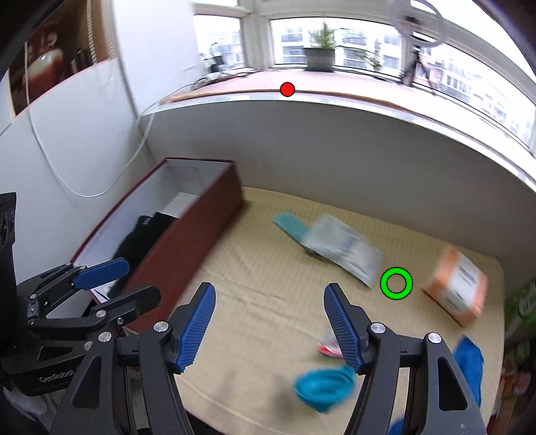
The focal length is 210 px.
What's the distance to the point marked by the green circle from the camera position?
25.4 cm

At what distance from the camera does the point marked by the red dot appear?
30.7 cm

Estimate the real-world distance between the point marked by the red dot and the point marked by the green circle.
36.9 cm

